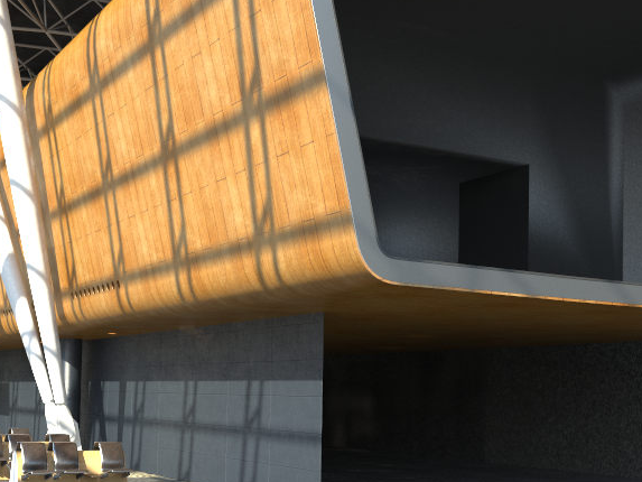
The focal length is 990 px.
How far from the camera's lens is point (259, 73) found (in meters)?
12.4

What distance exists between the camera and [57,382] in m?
20.5

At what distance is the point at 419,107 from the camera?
19.5 m

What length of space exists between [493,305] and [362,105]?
6.39 m

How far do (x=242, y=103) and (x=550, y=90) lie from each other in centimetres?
1041

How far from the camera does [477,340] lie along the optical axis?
2175 centimetres

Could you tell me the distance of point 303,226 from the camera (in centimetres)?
1212

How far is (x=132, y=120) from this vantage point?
15.9 m

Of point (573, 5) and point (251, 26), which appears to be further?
point (573, 5)

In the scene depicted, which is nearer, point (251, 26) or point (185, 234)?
point (251, 26)

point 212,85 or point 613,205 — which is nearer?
point 212,85

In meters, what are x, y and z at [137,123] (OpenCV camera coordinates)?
(-2.91, -1.84, 15.78)

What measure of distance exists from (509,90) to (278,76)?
9.80m

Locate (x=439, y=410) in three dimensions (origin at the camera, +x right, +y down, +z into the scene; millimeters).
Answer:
(3522, 5027, 29158)

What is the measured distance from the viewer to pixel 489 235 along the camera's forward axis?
21.7 meters

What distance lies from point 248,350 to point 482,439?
40.4 feet

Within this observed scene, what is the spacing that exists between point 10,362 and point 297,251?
21603mm

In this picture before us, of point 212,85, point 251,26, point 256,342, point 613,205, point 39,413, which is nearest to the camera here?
point 251,26

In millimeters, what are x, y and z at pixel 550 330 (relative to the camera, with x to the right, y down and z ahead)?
(4184, 1639, 18236)

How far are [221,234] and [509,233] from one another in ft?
29.4

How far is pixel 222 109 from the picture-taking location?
13370 millimetres

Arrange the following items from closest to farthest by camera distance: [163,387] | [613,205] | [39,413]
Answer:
[163,387]
[613,205]
[39,413]

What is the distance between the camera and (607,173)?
22075mm
